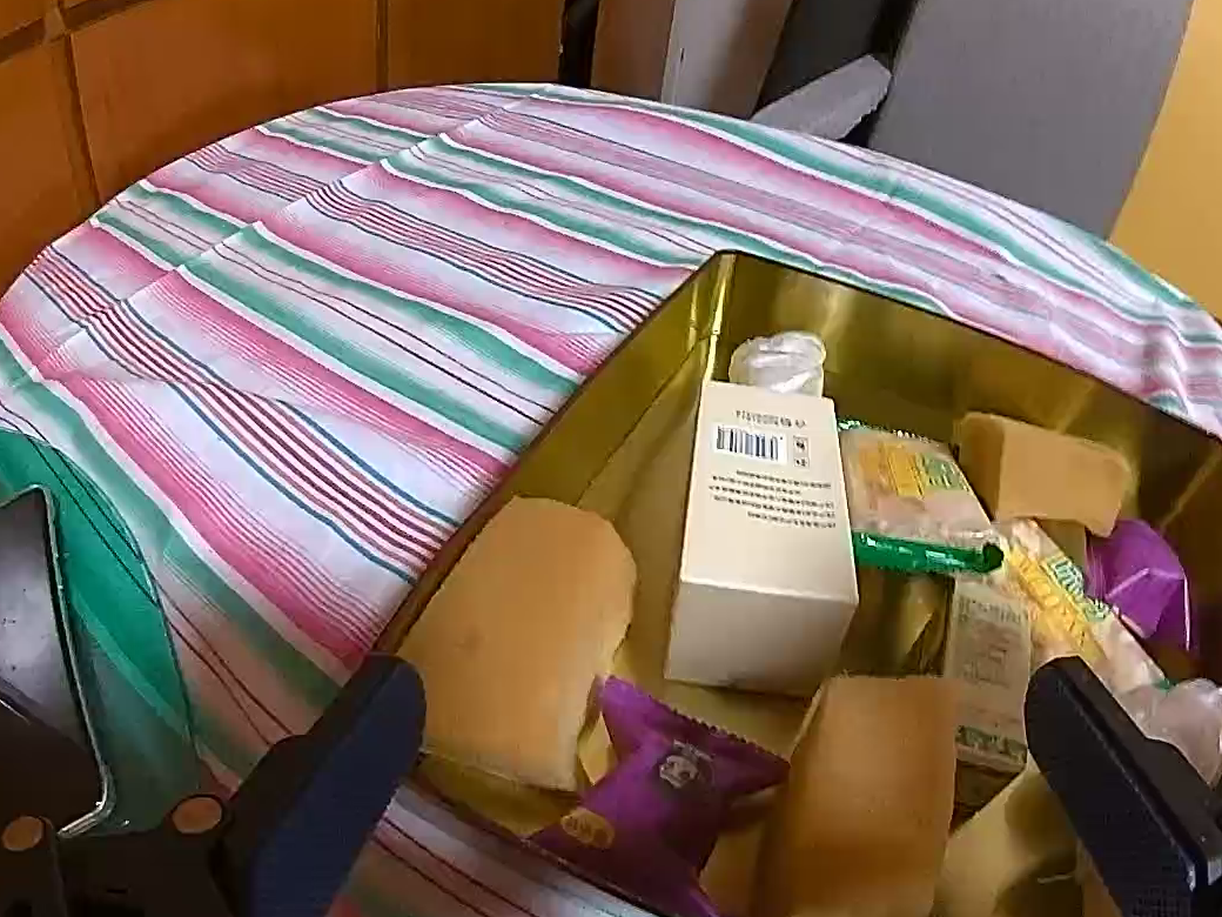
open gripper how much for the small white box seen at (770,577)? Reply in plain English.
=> I'd say 4.9 cm.
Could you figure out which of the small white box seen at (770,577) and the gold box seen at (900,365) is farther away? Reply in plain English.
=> The gold box is further away.
